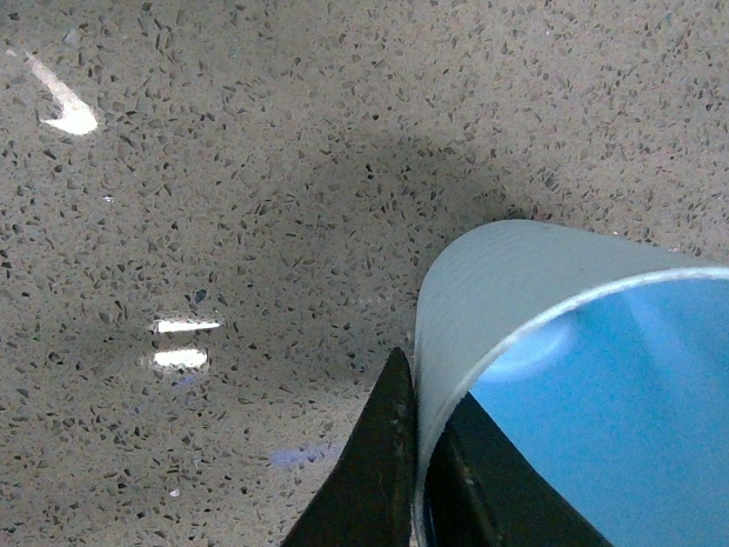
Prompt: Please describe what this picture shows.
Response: The picture shows a close view of a light blue cup with dark gripper fingers at its rim, above a grey speckled surface with bright reflections.

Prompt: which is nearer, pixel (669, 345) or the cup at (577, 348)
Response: pixel (669, 345)

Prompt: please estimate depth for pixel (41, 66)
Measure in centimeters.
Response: 12.3cm

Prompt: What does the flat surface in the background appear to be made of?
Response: It appears to be made of a polished, speckled stone or terrazzo-like material.

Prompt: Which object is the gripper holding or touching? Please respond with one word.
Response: Cup

